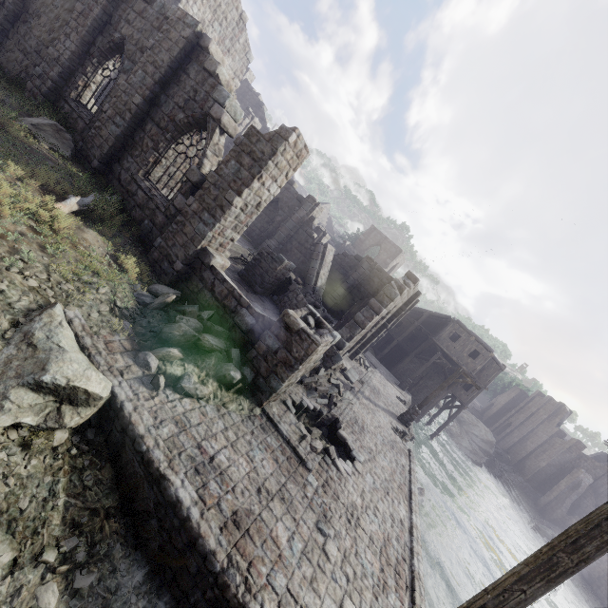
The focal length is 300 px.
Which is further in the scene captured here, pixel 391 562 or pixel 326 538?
pixel 391 562

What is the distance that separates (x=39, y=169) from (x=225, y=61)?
6.90 m

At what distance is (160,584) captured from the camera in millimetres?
4469

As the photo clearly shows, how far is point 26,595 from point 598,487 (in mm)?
58929

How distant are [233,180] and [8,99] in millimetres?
9221

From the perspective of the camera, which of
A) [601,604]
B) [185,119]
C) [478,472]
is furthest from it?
[478,472]

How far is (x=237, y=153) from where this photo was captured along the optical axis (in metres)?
8.90

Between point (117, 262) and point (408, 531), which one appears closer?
point (117, 262)

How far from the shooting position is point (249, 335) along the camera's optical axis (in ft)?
28.3

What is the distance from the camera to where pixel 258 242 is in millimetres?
24938

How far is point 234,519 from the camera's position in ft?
16.5

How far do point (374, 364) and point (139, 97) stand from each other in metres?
24.1

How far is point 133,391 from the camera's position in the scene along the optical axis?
552 centimetres

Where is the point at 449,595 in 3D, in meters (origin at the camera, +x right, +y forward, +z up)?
(5.58, 11.63, -11.14)

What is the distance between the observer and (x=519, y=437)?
51500mm

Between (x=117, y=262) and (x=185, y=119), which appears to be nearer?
(x=117, y=262)

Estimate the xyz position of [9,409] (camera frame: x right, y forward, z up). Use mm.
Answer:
(-3740, 3867, -1347)

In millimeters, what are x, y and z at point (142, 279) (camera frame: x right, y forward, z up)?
(-4440, 8383, 668)

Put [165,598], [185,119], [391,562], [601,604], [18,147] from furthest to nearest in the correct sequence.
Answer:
[601,604] > [185,119] > [18,147] > [391,562] > [165,598]

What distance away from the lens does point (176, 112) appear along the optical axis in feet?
33.3

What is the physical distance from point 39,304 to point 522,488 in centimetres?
5563

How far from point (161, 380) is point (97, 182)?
8.31 meters

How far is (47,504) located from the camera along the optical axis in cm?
397
